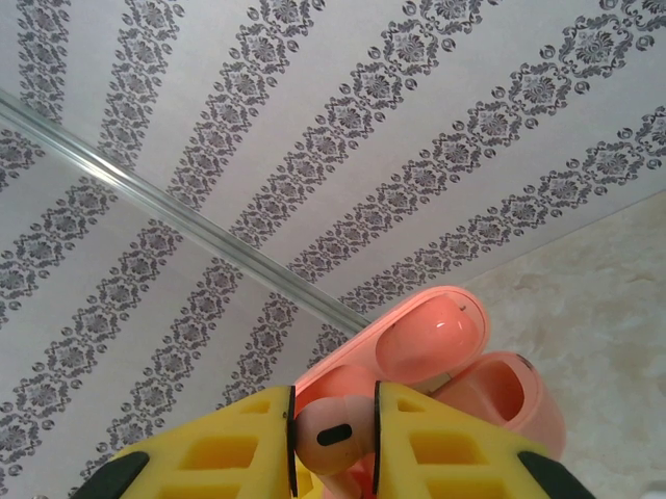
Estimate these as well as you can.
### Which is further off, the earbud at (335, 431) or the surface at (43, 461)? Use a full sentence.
Given the earbud at (335, 431) and the surface at (43, 461), the farther one from the lens is the surface at (43, 461).

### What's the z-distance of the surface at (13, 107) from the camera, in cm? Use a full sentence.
The photo places the surface at (13, 107) at a depth of 69.3 centimetres.

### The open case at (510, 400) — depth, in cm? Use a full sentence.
In this image, the depth of the open case at (510, 400) is roughly 9.6 centimetres.

